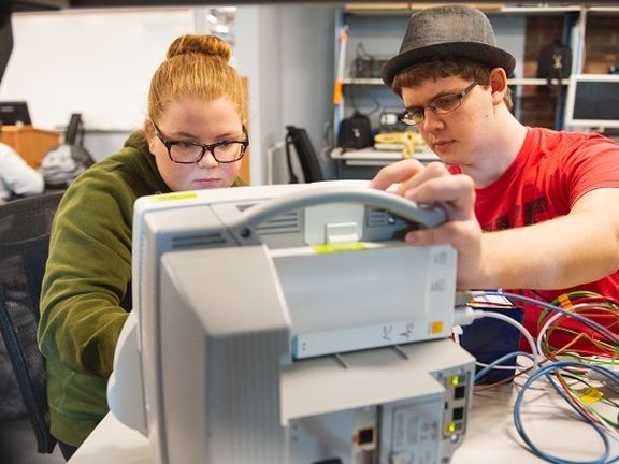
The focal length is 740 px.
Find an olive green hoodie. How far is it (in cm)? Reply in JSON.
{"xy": [91, 284], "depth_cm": 114.8}
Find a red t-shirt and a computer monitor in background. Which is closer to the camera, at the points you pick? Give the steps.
Red t-shirt: at (555, 197), depth: about 139.9 cm
Computer monitor in background: at (599, 101), depth: about 352.1 cm
Compare the depths: 139.9 < 352.1
Closer: red t-shirt
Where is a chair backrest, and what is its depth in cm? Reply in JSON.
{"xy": [18, 291], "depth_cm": 140.8}
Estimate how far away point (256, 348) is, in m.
0.742
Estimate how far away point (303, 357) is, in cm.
84.2
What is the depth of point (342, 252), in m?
0.840
